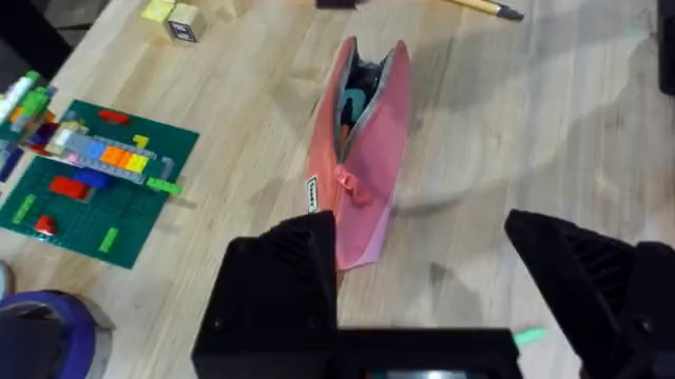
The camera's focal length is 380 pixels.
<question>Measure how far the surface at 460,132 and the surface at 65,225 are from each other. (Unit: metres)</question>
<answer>0.430 m.</answer>
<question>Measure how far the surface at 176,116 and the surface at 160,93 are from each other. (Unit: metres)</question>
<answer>0.040 m.</answer>
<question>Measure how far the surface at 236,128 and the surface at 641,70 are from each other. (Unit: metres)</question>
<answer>0.492 m.</answer>
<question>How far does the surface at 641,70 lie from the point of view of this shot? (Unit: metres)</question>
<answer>0.467 m.</answer>
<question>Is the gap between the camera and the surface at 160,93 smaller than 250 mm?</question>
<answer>Nope.</answer>
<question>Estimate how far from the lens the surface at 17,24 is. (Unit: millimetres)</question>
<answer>1190 mm.</answer>
